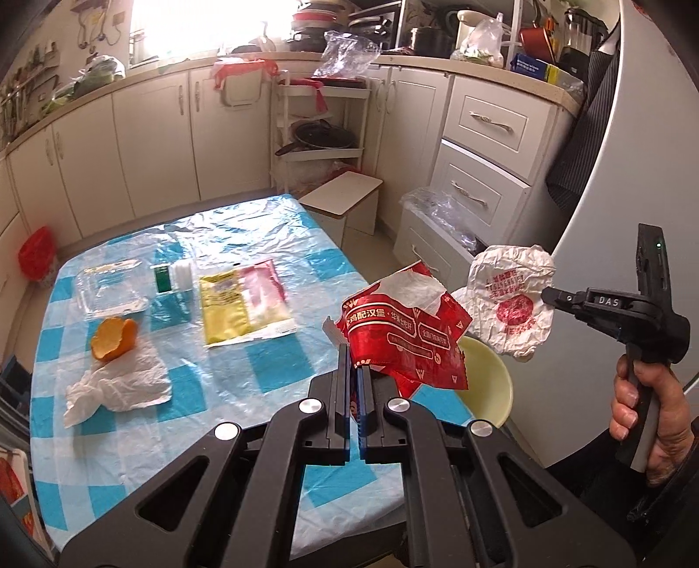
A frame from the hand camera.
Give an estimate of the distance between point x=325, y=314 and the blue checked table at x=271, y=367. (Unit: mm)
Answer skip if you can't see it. 86
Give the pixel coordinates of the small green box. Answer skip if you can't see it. x=164, y=279
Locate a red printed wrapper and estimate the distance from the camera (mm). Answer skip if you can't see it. x=406, y=332, 129 millimeters
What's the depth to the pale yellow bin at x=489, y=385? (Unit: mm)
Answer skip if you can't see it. 481
